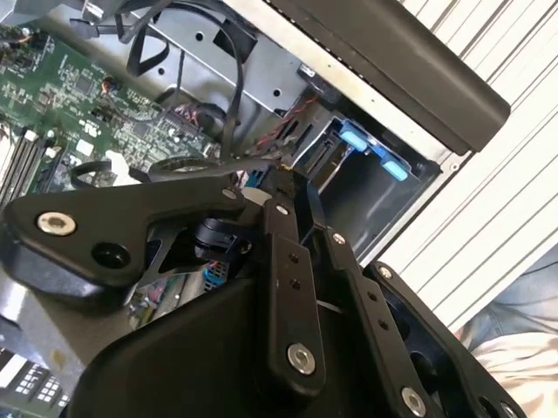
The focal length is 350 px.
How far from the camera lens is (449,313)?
460mm

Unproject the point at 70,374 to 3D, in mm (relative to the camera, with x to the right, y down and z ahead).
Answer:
(-36, 29, 59)

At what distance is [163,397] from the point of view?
0.177ft

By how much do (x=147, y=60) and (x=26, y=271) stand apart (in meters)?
0.247

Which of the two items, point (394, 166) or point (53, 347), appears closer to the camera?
point (53, 347)

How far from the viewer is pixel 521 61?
12.97 inches

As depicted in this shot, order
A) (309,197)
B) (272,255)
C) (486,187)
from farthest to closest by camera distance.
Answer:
(486,187)
(309,197)
(272,255)

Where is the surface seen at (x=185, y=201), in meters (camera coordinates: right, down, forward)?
(-0.026, -0.002, 0.095)

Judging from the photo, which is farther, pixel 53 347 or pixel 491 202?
pixel 491 202

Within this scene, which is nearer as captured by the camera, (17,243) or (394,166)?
(17,243)

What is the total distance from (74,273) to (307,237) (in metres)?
0.083

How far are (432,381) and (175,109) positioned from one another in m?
0.290

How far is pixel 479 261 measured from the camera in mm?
427

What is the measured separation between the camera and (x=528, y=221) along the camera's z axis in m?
0.406

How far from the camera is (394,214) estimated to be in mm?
215

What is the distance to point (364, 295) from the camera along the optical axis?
0.092m

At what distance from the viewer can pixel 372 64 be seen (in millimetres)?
165

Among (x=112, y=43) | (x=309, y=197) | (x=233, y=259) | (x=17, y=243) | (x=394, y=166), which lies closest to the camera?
(x=17, y=243)

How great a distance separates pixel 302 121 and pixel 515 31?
0.239m

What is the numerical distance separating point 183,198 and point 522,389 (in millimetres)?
783

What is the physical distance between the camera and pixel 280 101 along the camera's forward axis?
23.8cm

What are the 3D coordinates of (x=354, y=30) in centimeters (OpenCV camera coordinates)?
(3.5, -8.2, 15.8)

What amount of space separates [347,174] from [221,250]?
21.3cm
